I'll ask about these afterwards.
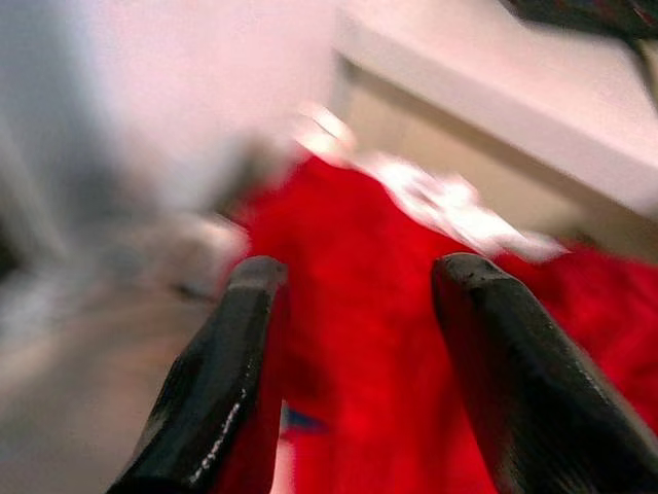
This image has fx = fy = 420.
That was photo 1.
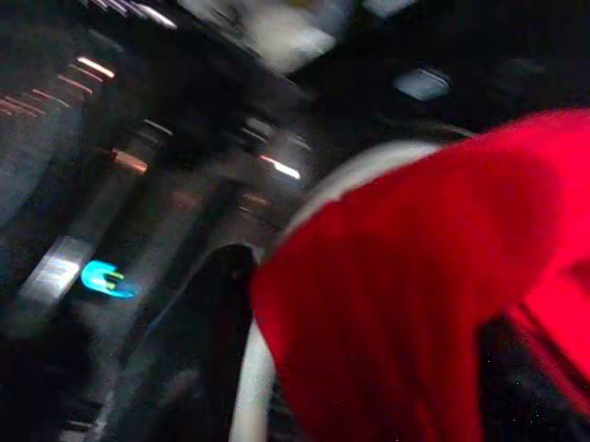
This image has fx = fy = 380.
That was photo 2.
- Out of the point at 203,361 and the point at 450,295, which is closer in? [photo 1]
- The point at 203,361 is closest.
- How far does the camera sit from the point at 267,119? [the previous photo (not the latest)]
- Depth: 31.3 centimeters.
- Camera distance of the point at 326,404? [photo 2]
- The point at 326,404 sits about 6.9 centimeters away.
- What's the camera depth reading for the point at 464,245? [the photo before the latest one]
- It's about 29.2 centimeters away.
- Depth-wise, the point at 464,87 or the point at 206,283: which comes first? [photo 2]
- The point at 206,283, it seems.
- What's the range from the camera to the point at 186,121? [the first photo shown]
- 24.7 centimeters or so.
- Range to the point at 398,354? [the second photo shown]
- About 6.1 centimeters from the camera.
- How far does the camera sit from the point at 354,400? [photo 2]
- About 6.7 centimeters from the camera.
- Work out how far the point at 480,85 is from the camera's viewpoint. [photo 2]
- That's 27.8 centimeters.
